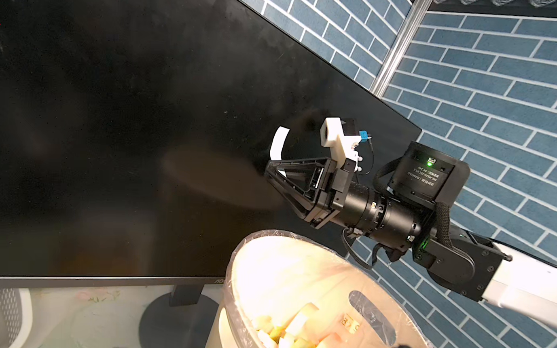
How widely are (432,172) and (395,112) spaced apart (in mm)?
213

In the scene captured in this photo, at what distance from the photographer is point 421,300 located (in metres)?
0.745

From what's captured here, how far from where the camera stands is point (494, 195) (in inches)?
26.45

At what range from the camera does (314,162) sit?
1.092 ft

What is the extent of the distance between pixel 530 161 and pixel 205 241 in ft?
2.317

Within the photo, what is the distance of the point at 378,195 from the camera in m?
0.328

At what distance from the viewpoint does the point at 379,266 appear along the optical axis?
83.6 cm

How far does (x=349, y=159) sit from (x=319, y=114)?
0.386 ft

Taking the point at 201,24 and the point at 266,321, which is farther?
the point at 266,321

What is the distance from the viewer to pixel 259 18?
1.011 feet

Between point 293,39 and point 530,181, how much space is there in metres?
0.625

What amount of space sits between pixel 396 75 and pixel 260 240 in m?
0.739

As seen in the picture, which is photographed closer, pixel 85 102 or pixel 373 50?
pixel 85 102

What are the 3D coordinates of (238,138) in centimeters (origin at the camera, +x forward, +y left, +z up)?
(35.8, 5.4, 4.2)

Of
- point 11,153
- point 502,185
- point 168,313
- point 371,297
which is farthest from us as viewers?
point 502,185

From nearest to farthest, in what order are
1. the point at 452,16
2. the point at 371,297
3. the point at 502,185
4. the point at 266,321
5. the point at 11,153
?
1. the point at 11,153
2. the point at 371,297
3. the point at 266,321
4. the point at 502,185
5. the point at 452,16

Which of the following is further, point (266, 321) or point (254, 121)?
point (266, 321)

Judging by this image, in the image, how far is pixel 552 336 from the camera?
57.1cm

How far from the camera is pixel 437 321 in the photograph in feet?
2.337

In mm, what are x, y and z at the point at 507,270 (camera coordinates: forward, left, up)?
(284, -229, -92)

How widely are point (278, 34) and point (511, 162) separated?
63.6 centimetres

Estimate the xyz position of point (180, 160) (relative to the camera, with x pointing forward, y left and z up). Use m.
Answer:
(0.331, 0.122, 0.014)

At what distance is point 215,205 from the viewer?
38.6cm
